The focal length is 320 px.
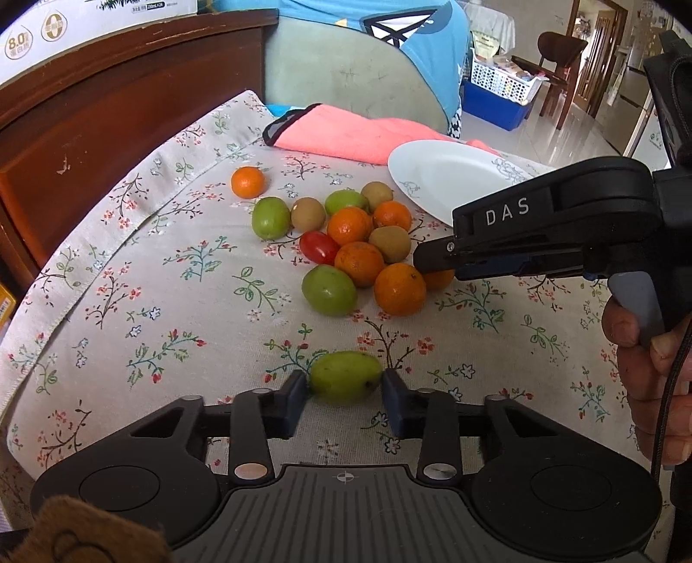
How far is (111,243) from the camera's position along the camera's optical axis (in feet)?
0.732

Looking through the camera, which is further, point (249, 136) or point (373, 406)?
point (249, 136)

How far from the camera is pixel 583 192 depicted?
0.257ft

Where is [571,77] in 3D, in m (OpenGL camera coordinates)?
(1.642, 1.626, -1.500)

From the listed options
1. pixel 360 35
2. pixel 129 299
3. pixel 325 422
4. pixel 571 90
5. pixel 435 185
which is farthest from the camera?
pixel 571 90

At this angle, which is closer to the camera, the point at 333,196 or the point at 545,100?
the point at 333,196

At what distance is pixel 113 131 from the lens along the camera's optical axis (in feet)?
0.712

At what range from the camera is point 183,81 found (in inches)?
10.85

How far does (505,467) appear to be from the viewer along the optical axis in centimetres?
5.7

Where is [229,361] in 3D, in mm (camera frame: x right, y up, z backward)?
(-68, -36, -177)

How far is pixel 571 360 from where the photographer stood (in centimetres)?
19.4

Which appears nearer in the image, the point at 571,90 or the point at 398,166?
the point at 398,166

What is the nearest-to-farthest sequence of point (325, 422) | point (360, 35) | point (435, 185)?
point (325, 422) < point (435, 185) < point (360, 35)

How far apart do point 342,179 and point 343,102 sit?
255 millimetres

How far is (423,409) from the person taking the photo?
0.325ft

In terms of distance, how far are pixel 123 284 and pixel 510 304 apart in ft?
0.967

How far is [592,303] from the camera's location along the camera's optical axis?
0.232m

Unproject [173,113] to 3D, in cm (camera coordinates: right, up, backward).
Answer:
(-19.8, 21.2, -28.6)

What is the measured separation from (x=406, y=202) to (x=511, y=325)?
149mm

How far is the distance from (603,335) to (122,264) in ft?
1.344

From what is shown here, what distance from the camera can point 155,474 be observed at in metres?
0.053

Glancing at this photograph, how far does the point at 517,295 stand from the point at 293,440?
0.191m

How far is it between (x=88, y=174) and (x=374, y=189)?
26.6 centimetres
